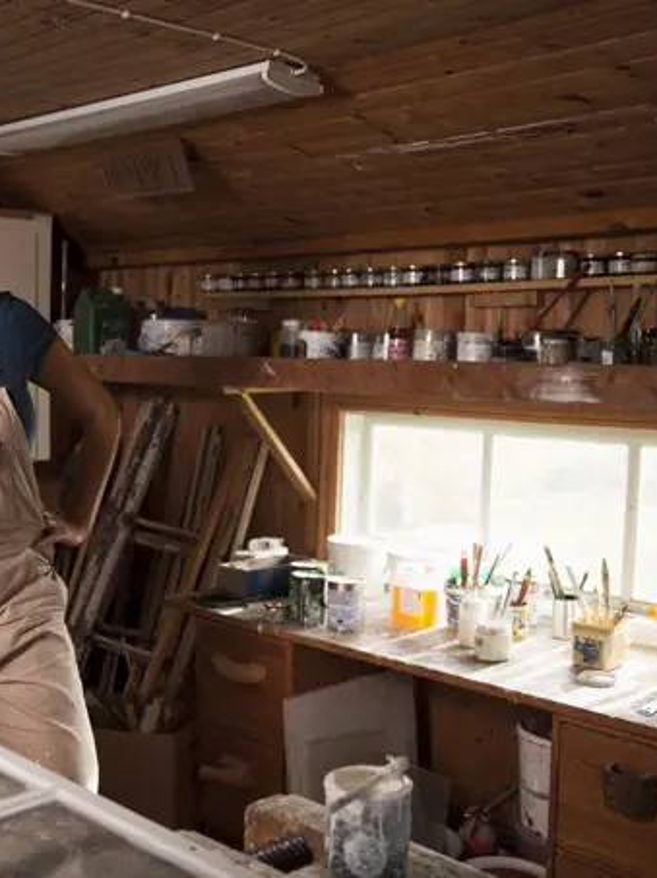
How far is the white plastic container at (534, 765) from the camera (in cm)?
317.6
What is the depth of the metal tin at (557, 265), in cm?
317.4
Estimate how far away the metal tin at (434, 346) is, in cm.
327.5
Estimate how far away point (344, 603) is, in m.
3.342
